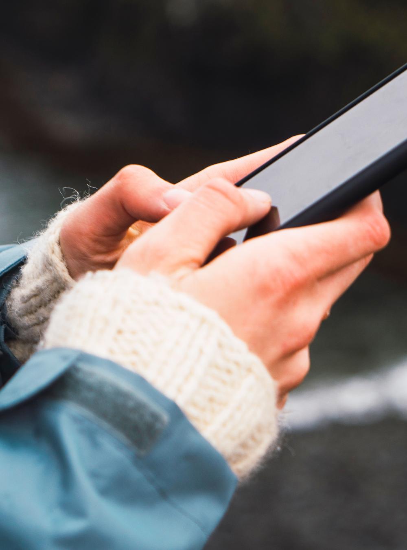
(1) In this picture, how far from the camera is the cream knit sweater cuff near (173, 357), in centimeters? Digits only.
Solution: 32.3
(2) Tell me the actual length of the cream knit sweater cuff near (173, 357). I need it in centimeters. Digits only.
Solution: 10.0
